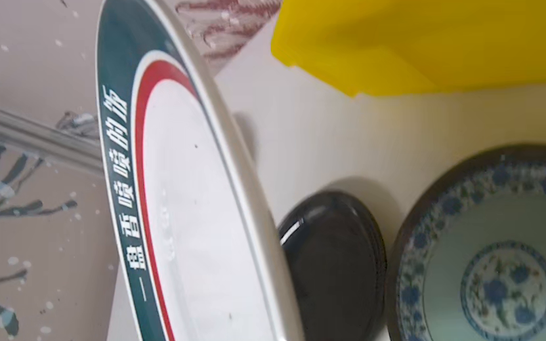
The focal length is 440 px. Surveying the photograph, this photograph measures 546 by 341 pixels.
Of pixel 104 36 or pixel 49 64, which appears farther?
pixel 49 64

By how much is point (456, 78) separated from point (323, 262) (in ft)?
0.537

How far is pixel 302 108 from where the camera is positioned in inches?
18.35

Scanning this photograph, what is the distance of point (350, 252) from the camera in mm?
330

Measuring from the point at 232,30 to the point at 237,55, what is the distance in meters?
0.031

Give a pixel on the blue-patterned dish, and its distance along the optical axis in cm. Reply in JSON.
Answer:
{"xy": [527, 294], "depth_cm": 22.2}

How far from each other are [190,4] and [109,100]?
0.452 m

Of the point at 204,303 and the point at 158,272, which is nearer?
the point at 204,303

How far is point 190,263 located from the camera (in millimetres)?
182

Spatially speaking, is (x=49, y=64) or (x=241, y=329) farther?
(x=49, y=64)

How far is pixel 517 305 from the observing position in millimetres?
225

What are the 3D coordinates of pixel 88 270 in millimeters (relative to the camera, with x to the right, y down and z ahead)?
(-331, 176, 828)

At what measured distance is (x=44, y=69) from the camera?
73.0cm

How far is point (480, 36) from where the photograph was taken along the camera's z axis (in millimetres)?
226

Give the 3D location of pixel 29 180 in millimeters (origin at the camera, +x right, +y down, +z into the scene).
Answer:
(-425, 22, 830)

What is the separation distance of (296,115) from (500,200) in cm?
25.5

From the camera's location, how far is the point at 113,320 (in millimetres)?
732

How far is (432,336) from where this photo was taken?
0.259 meters
